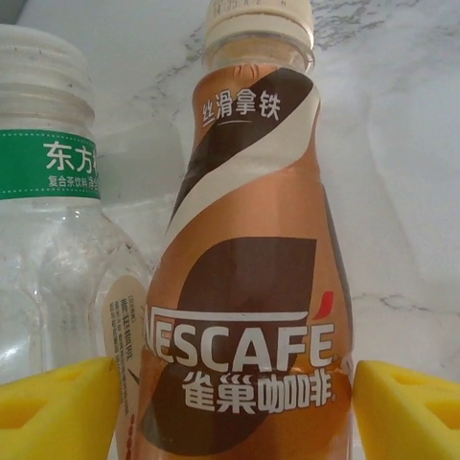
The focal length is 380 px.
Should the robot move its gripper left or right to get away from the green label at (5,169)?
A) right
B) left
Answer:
A
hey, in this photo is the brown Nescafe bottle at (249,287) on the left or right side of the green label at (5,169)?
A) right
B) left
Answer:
A
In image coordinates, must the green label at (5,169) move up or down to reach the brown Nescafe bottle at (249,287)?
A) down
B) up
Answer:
A
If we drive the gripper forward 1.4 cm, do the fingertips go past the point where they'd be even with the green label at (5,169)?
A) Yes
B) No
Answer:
B
